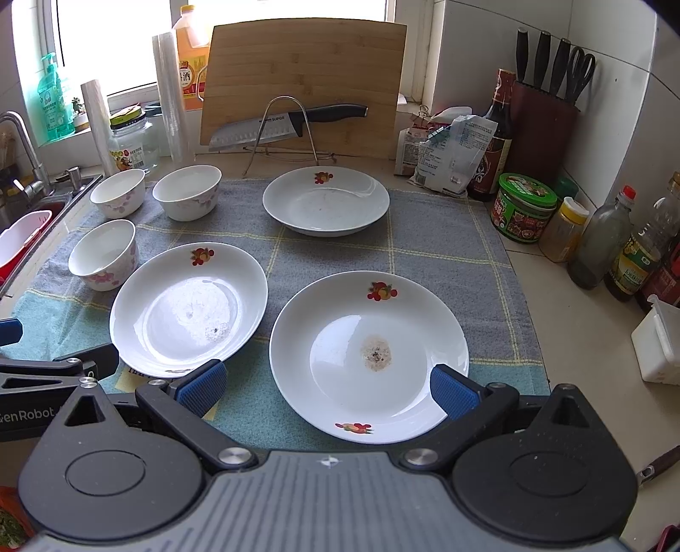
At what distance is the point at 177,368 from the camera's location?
27.5cm

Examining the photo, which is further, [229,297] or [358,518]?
[229,297]

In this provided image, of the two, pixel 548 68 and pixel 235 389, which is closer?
pixel 235 389

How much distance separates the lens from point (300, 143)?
50.0 cm

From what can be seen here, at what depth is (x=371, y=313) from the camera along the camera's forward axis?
33.4cm

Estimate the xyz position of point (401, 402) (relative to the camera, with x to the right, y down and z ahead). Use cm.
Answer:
(6.6, 10.0, 26.8)

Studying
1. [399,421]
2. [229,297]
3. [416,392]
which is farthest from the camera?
[229,297]

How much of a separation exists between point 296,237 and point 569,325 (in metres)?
0.396

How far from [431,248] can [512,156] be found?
25.5 centimetres

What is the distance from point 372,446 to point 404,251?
25.7 centimetres

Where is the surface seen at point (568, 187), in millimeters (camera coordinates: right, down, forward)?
(382, -166, 379)

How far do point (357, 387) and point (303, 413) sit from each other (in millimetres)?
65

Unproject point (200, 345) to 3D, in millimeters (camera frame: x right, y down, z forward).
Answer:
(-131, 55, 304)

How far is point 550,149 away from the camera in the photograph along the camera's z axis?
41.2 cm

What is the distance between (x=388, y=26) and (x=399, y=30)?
0.019 m

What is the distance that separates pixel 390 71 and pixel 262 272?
38.8 centimetres

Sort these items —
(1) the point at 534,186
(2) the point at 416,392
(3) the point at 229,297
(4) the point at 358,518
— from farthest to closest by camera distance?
1. (1) the point at 534,186
2. (3) the point at 229,297
3. (2) the point at 416,392
4. (4) the point at 358,518

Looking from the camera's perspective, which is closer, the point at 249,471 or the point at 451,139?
the point at 249,471

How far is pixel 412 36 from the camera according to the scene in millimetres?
477

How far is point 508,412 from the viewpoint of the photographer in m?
0.074

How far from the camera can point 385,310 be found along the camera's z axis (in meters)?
0.334

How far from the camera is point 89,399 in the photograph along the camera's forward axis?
0.221 ft

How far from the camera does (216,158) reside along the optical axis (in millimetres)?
605
